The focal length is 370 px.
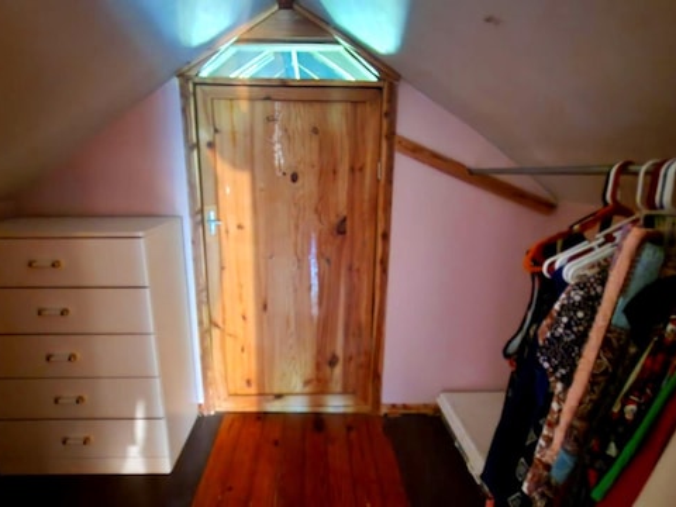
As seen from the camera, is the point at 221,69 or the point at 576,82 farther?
the point at 221,69

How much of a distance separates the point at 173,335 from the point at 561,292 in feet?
4.94

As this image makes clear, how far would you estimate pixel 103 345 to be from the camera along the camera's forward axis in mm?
1425

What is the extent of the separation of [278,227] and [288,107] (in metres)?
0.56

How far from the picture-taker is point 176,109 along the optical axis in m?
1.66

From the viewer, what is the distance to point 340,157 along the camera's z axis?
177 cm

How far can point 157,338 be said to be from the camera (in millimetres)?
1457

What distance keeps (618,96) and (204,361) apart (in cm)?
193

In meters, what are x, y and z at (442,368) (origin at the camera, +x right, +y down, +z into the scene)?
(0.55, 0.61, 2.04)

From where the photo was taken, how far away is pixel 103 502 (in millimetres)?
1444

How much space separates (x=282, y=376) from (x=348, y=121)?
135 centimetres

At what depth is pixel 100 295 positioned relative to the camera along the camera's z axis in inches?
54.2

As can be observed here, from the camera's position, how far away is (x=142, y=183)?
1.72m

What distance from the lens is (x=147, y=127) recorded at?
167 cm

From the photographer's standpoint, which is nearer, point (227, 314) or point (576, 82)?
point (576, 82)

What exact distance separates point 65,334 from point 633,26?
6.22 ft

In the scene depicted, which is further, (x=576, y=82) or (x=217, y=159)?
(x=217, y=159)

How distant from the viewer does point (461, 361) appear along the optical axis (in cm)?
204

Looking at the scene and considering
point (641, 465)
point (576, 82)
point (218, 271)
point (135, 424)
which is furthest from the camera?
point (218, 271)

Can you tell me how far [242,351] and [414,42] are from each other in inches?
63.5

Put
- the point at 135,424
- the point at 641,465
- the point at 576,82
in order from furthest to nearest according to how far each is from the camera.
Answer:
the point at 135,424 → the point at 576,82 → the point at 641,465

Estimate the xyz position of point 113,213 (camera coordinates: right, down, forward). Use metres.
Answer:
(-1.07, -0.19, 1.73)

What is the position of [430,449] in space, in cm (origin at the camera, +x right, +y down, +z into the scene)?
(44, 94, 182)
